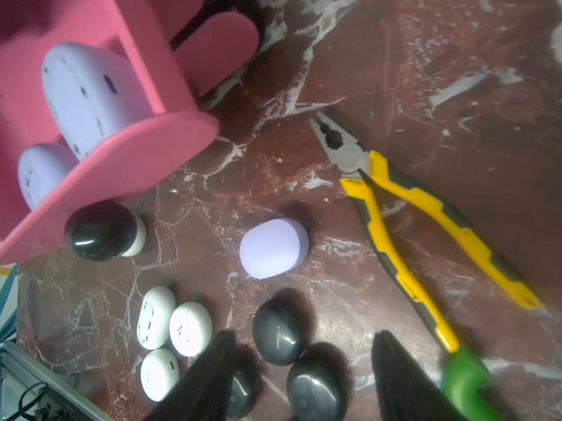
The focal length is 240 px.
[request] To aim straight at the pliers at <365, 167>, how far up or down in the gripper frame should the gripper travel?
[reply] 1.4 inches up
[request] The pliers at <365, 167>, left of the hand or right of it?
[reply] right
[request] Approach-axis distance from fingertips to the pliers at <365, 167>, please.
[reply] 3.9 inches
